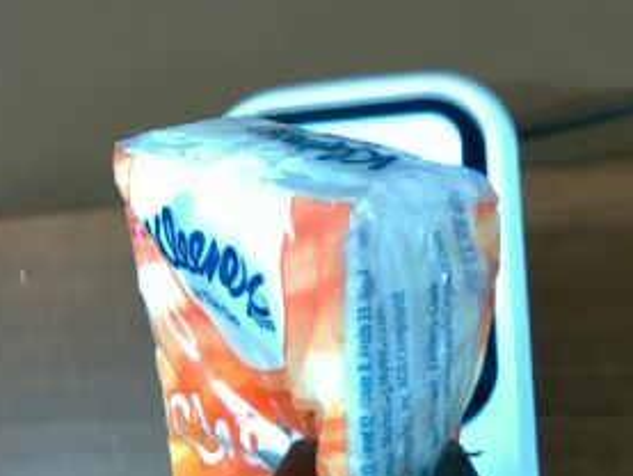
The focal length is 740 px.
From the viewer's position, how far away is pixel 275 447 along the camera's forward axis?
98 millimetres

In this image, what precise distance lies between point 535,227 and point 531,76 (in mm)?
55

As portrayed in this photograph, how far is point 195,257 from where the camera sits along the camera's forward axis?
98mm

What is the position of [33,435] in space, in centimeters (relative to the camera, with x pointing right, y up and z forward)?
(-10.1, -7.1, 27.9)

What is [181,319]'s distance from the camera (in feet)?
0.35

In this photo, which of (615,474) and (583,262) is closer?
(615,474)

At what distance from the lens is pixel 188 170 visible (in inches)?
3.74

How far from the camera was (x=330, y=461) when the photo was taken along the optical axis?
0.08 metres

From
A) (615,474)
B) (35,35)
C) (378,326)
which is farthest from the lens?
(35,35)

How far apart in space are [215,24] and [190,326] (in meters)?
0.18

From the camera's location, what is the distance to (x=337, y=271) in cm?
7.6

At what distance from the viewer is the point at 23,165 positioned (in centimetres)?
34.3

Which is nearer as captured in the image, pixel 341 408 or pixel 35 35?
pixel 341 408

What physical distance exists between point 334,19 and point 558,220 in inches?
4.25

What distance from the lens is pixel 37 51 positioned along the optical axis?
11.13 inches

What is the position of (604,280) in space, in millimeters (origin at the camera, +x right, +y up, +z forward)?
(99, -14, 247)

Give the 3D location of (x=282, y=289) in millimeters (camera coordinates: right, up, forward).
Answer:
(-4, -6, 85)

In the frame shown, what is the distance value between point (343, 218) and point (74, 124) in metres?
0.27

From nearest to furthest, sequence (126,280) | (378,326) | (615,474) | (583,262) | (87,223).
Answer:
(378,326)
(615,474)
(583,262)
(126,280)
(87,223)

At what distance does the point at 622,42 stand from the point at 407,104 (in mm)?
99

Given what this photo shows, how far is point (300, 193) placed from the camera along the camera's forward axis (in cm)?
8.0

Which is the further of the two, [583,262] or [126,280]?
[126,280]
